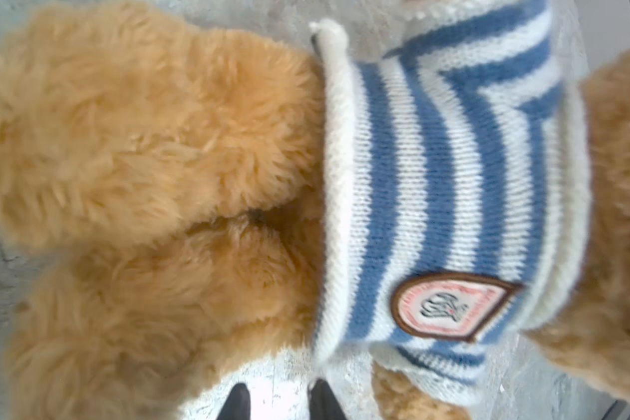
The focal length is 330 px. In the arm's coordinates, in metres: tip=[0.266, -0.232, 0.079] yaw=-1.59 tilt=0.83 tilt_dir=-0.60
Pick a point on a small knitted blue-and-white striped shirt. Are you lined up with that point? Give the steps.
Small knitted blue-and-white striped shirt: at (457, 143)
Where the gripper would land if lowered vertically: (194, 353)
Offset right in the image ~ 0.036 m
Offset up in the image ~ 0.067 m
Image right, in the arm's axes = (cos(yaw), sin(yaw)) = (cos(-1.59), sin(-1.59)) = (-0.019, -1.000)
Image up, in the arm's axes = (-sin(yaw), cos(yaw)) = (1.000, -0.019)
Move = offset right * image right + offset up * image up = 0.036 * (-0.019, -1.000) + 0.067 * (1.000, -0.019) = (0.066, -0.037) m
Target = tip + move = (0.266, -0.232) + (0.066, -0.037) = (0.332, -0.269) m
Length of the move = sqrt(0.066**2 + (-0.037)**2) = 0.076 m
Lined up (within 0.02 m)? 0.076 >= 0.02, so no
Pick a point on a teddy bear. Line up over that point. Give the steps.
Teddy bear: at (154, 141)
Where the gripper would land if lowered vertically: (194, 353)
Offset right in the image ~ -0.039 m
Offset up in the image ~ 0.062 m
Image right, in the arm's axes = (cos(yaw), sin(yaw)) = (cos(-1.59), sin(-1.59)) = (-0.019, -1.000)
Image up, in the arm's axes = (-sin(yaw), cos(yaw)) = (1.000, -0.019)
Move = offset right * image right + offset up * image up = -0.039 * (-0.019, -1.000) + 0.062 * (1.000, -0.019) = (0.063, 0.038) m
Target = tip + move = (0.266, -0.232) + (0.063, 0.038) = (0.329, -0.194) m
Length of the move = sqrt(0.063**2 + 0.038**2) = 0.074 m
Already lined up (within 0.02 m)? 0.074 >= 0.02, so no
